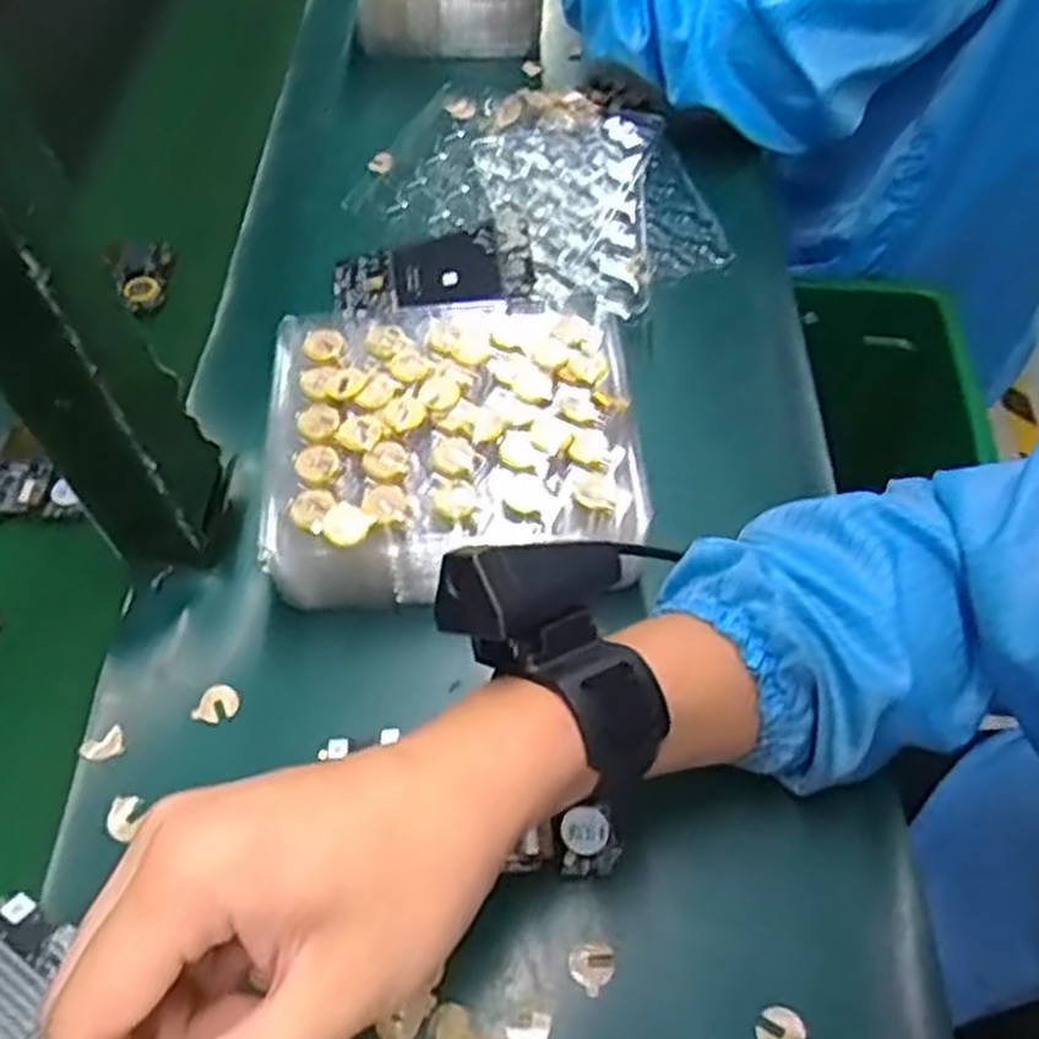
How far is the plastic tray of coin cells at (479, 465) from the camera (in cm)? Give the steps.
Edges: (262, 489), (648, 489)
Actual span ≈ 19.4 cm
Span in pixels = 648 - 262 = 386 px
Focal length ≈ 900 px
Depth = focal length × actual span / span in pixels = 900 × 19.4 / 386 = 45.2 cm
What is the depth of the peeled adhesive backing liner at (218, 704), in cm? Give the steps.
Edges: (192, 708), (239, 708)
Actual span ≈ 2.1 cm
Span in pixels = 239 - 192 = 47 px
Depth = focal length × actual span / span in pixels = 900 × 2.1 / 47 = 40.2 cm
